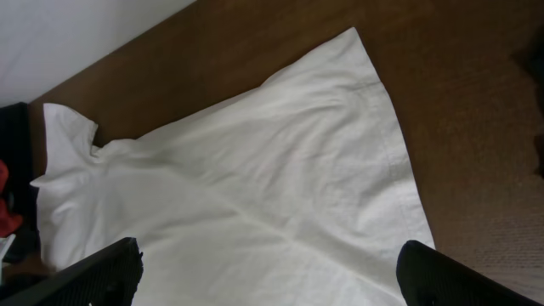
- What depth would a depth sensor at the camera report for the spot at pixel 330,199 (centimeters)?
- About 30.7 centimeters
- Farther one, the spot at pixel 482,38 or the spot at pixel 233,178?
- The spot at pixel 233,178
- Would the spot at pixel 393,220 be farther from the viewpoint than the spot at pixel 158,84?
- Nope
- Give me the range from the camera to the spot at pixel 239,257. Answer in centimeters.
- About 35.0 centimeters
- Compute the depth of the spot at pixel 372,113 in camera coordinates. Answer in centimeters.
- About 29.2 centimeters
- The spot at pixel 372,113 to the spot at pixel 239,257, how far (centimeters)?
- About 23.7 centimeters
